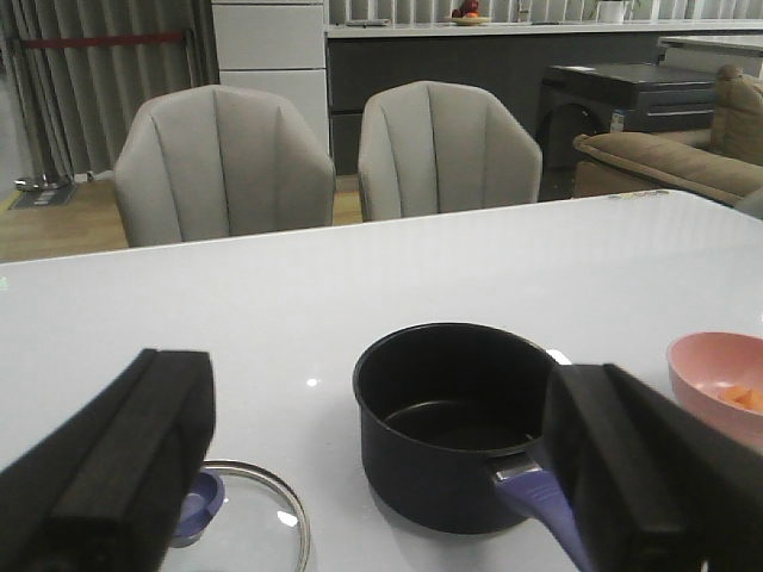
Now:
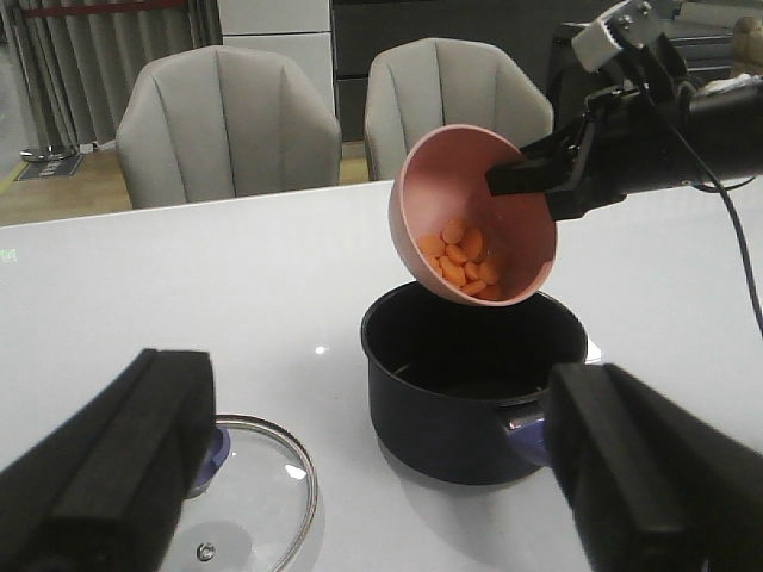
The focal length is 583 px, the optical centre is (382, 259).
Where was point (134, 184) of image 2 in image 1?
[130, 221]
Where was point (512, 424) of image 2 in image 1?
[501, 475]
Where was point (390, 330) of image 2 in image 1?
[382, 377]
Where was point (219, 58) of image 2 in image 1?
[217, 98]
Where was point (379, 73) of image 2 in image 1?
[373, 115]
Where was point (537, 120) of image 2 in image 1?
[526, 163]
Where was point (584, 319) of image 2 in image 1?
hidden
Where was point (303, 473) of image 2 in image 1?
[295, 520]
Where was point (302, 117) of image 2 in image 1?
[297, 156]
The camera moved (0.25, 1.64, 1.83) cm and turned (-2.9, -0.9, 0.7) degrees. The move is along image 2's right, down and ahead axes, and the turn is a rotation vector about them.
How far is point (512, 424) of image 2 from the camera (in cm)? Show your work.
Same point in image 1: (501, 475)
Lens distortion: small
Without the rotation = (501, 475) rotated by (2.9, 0.9, -0.7) degrees = (511, 441)
Disparity in y = 441 - 424 = 17 px
Pixels from centre = 441 - 259 = 182 px
Depth = (focal length * move down - pixels from centre * move ahead) / disparity = (583 * 1.64 - 182 * 1.83) / 17 = (956.12 - 333.06) / 17 = 623.06 / 17 = 36.7 cm
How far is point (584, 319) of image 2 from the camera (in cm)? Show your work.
Same point in image 1: hidden, so can't triangulate
Depth by eye ≈ 60.7 cm
